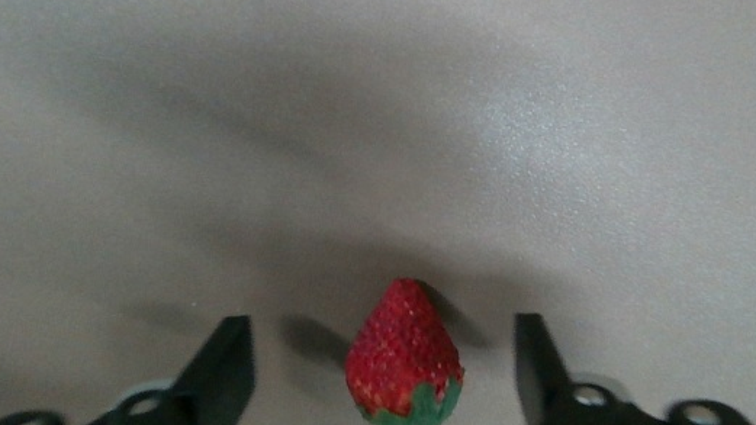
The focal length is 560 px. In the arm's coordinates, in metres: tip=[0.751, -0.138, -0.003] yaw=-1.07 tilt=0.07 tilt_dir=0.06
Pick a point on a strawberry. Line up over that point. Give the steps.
Strawberry: at (404, 359)
Going straight down, the gripper lands at: (384, 341)
Gap right in the image: about 0.006 m
Gap up in the image: about 0.003 m
Image right, in the arm's axes = (cos(yaw), sin(yaw)) = (cos(-1.07), sin(-1.07)) = (0.480, -0.877)
Image up, in the arm's axes = (-sin(yaw), cos(yaw)) = (0.877, 0.480)
Move = gap right * image right + gap up * image up = 0.006 * (0.480, -0.877) + 0.003 * (0.877, 0.480) = (0.006, -0.004) m
Target = tip + move = (0.751, -0.138) + (0.006, -0.004) = (0.757, -0.142) m
Distance to move = sqrt(0.006^2 + (-0.004)^2) = 0.007 m
Lined up before moving (within 0.02 m)? 0.007 < 0.02, so yes
